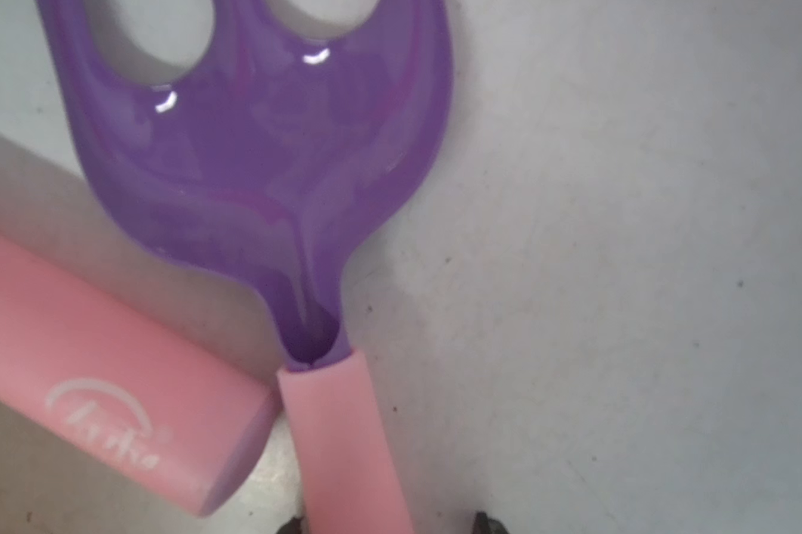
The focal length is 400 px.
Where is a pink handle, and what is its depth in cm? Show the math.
Pixel: (355, 484)
Edge pixels: (308, 532), (408, 510)
Apparent size = sqrt((408 - 308)**2 + (532 - 510)**2) = 102 px
Real size ~ 2.0 cm
Distance from the camera = focal length * real size / apparent size = 400 * 2.0 / 102 = 7.8 cm
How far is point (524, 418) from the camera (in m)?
0.089
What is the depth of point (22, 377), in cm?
6.8
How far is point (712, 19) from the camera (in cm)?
7.3
